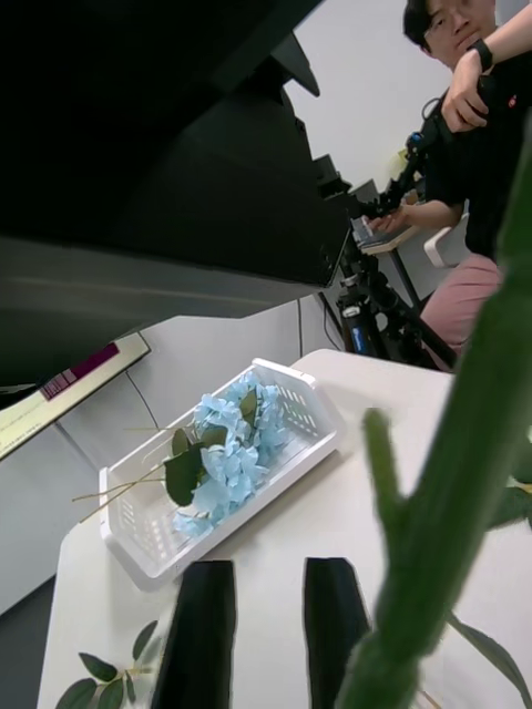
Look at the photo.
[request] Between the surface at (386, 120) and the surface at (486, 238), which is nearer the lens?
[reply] The surface at (486, 238)
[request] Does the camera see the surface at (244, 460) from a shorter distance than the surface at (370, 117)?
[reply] Yep
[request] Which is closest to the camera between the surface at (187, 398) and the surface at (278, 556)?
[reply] The surface at (278, 556)
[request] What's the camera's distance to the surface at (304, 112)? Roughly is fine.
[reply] 227 centimeters
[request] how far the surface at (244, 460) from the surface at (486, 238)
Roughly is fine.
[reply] 118 centimeters
